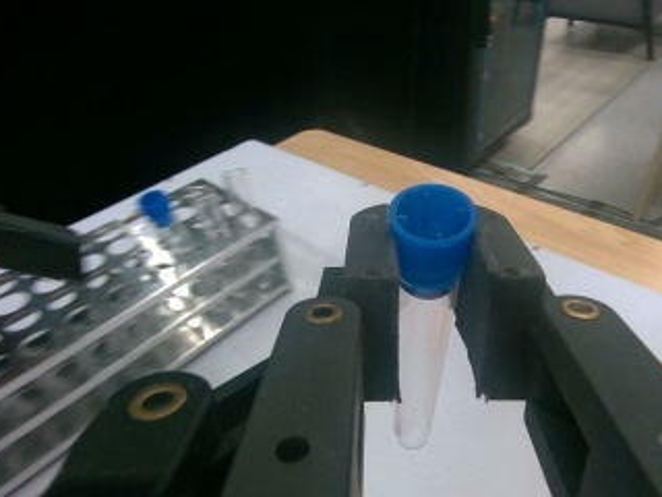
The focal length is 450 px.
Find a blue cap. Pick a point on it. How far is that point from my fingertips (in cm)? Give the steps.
Where the fingertips would meet: pixel (428, 274), depth ≈ 11.2 cm
Blue cap: pixel (433, 212), depth ≈ 9.5 cm
Forward = object depth − fingertip depth = 9.5 − 11.2 = -1.7 cm
Right of the fingertips ≈ 0.0 cm
Down from the fingertips ≈ -1.4 cm
Total distance = √(forward² + right² + down²) = √((-1.7)² + 0.0² + (-1.4)²) = 2.2 cm
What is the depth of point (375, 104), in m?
1.465
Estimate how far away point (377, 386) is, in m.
0.082
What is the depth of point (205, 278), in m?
0.317
